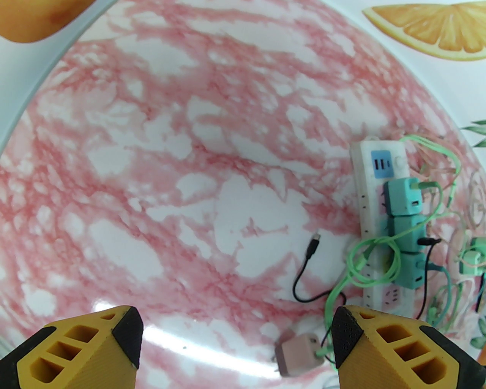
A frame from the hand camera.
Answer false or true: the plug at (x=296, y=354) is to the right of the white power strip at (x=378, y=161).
false
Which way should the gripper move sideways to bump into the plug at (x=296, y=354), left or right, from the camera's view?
right
